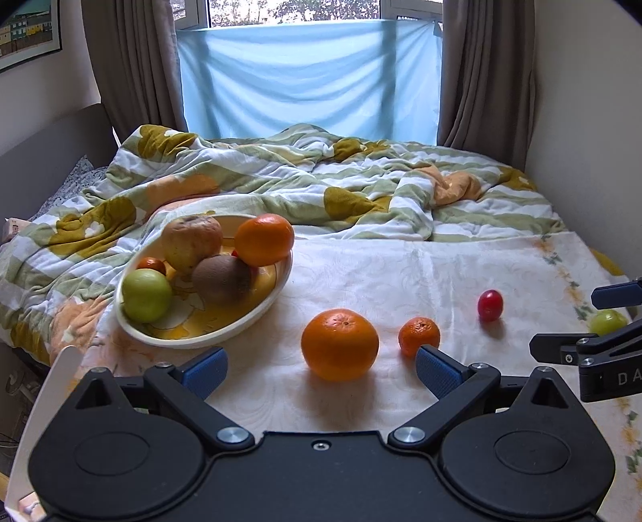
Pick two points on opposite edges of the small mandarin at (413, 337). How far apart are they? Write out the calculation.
Real size ≈ 3.5 cm
Edges: (398, 345), (437, 326)
Apparent size = √((437 - 398)² + (345 - 326)²) = 43 px
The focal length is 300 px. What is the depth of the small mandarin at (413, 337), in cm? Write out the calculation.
Depth = focal length · real size / apparent size = 300 · 3.5 / 43 = 24.4 cm
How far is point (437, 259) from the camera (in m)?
0.328
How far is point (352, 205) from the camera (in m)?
0.700
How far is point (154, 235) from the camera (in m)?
0.675
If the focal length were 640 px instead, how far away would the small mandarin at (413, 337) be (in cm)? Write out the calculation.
Depth = focal length · real size / apparent size = 640 · 3.5 / 43 = 52.1 cm
